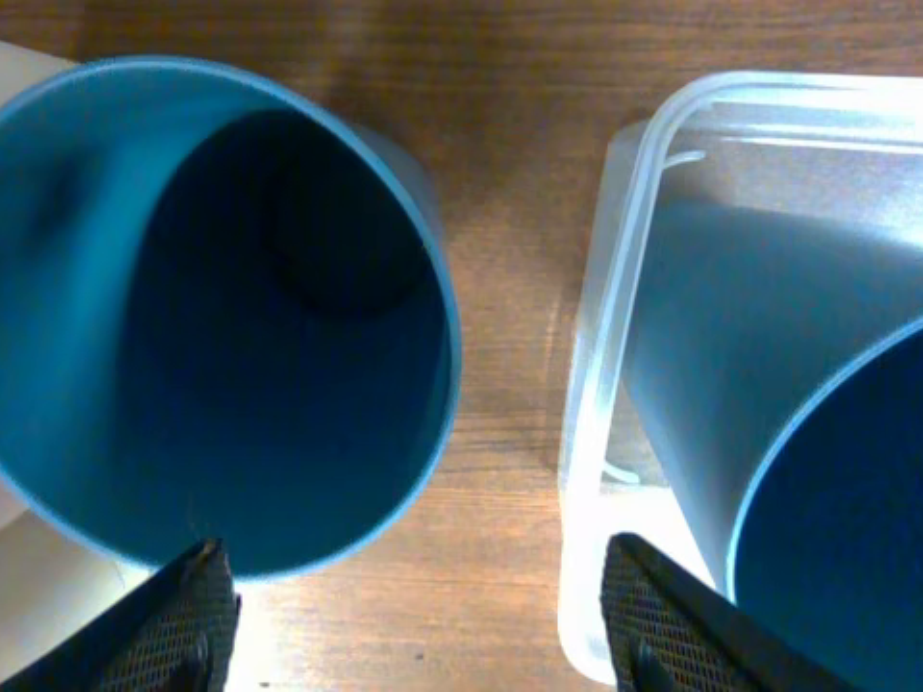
<question>Gripper pointing at the outer cup at pixel [193, 306] with under 3 centimeters of offset from its axis?</question>
<answer>No.</answer>
<question>How much reach is still needed along the approach axis to get level with the outer cup at pixel [193, 306], in centimetres? Tell me briefly.</question>
<answer>Looks like 10.5 centimeters.</answer>
<question>Does the end effector have to travel left to line up with the inner cup at pixel [885, 479]?</question>
<answer>No.</answer>
<question>Camera-to-inner cup at pixel [885, 479] range, in centimetres? Tell me briefly.</question>
<answer>Looks like 16.0 centimeters.</answer>
